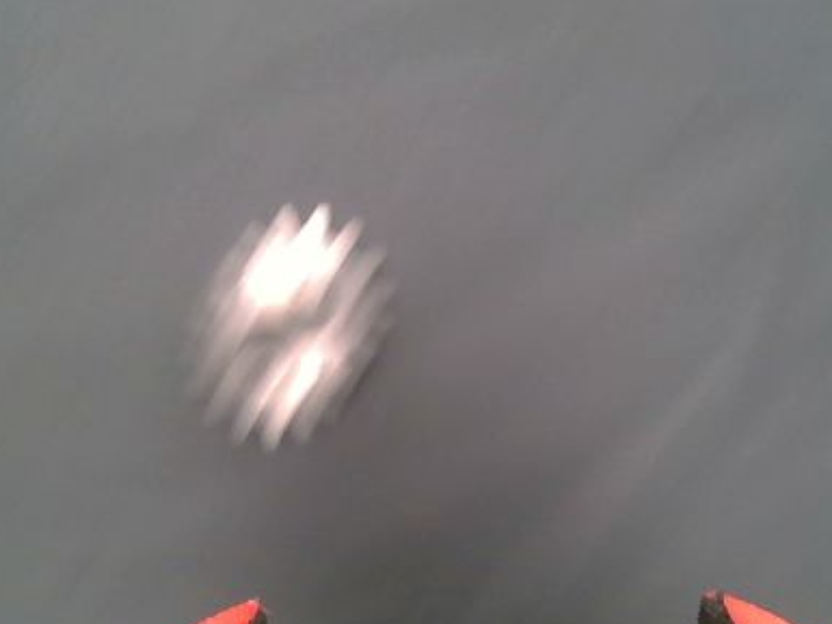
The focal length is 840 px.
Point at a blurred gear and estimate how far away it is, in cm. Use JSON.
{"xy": [294, 320], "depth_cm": 21.5}
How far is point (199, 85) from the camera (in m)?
0.197
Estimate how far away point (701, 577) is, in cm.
24.3
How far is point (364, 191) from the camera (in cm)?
20.6
